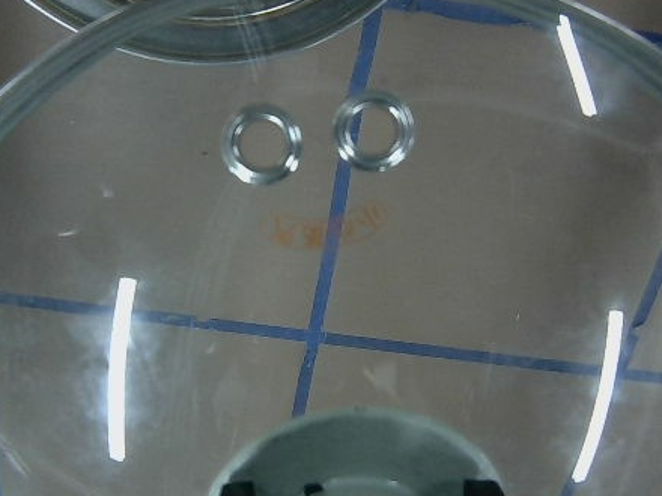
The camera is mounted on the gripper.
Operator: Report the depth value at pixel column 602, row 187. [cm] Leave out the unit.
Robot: 46.4
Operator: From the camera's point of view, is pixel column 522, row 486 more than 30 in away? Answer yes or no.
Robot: no
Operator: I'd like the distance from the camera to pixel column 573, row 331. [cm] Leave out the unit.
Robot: 51.2
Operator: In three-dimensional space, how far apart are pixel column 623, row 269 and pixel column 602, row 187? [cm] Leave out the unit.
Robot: 6.5
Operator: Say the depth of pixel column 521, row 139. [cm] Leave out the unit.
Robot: 45.3
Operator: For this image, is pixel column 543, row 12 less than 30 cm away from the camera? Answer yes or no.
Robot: yes
